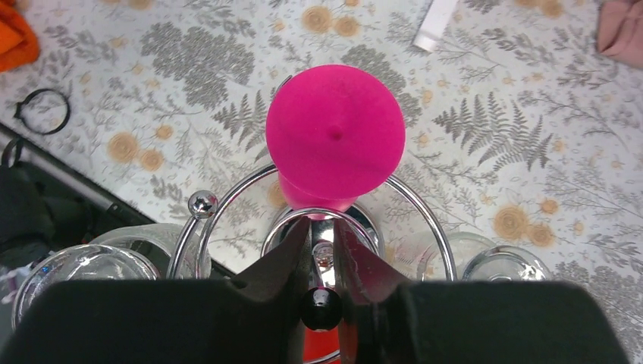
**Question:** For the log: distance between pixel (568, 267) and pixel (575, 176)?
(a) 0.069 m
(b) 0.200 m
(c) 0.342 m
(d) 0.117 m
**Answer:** d

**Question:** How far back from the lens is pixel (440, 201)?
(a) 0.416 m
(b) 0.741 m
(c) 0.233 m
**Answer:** a

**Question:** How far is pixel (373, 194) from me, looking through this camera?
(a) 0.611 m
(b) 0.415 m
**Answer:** b

